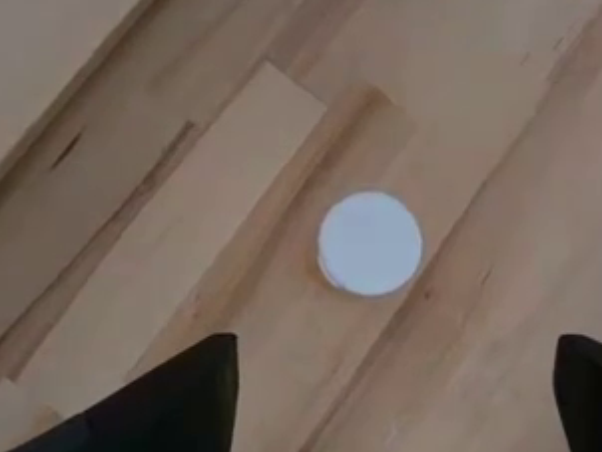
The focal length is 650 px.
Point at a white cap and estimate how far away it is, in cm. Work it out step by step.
Location: (371, 239)
Endpoints: (370, 192), (370, 295)
Apparent size = 295 - 192 = 103 px
Real size ≈ 4.5 cm
Distance from the camera = focal length * real size / apparent size = 650 * 4.5 / 103 = 28.4 cm
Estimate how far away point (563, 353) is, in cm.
10.5
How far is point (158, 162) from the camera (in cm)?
33.0
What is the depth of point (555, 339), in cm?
36.3
